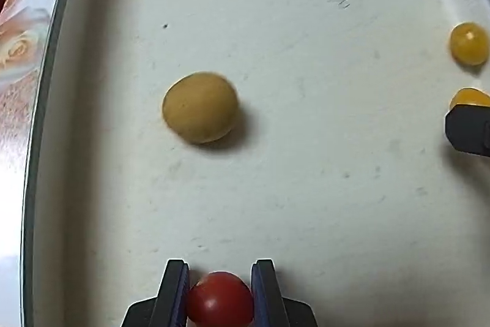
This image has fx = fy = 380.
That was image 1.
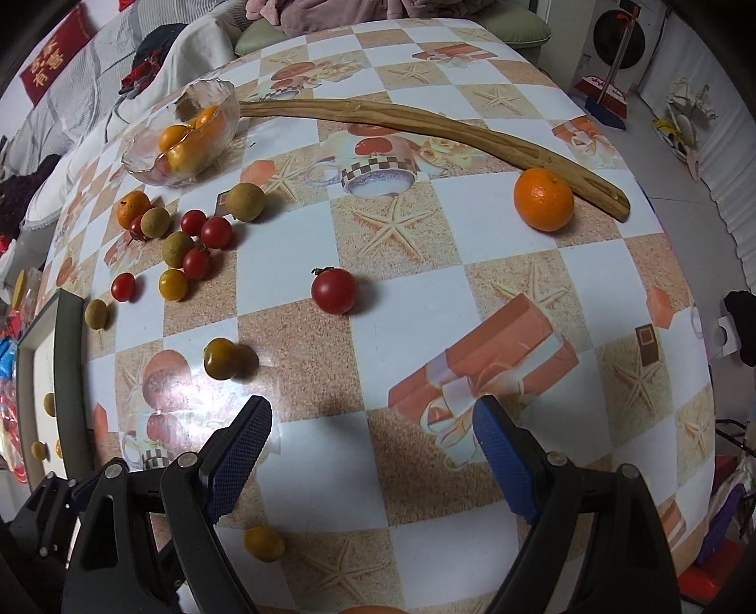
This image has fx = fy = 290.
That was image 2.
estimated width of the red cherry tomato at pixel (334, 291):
2.3 cm
